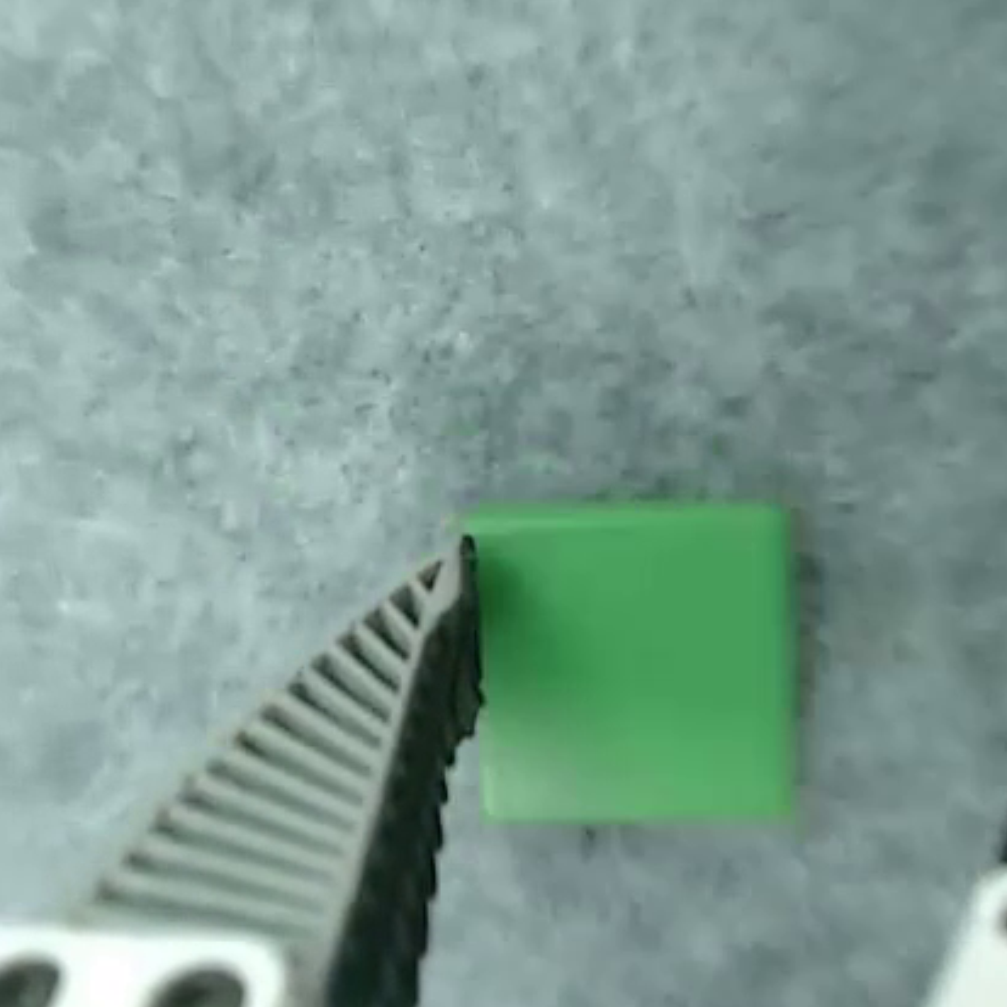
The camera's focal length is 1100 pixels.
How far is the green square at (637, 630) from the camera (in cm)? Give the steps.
True size ≈ 3.6 cm
Edge pixels: (636, 504), (640, 821)
Size in pixels = √((640 - 636)² + (821 - 504)²) = 317 px
Depth = focal length · true size / size in pixels = 1100 · 3.6 / 317 = 12.5 cm
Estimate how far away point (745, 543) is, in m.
0.124
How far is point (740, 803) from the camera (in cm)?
12.6
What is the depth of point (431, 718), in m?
0.103
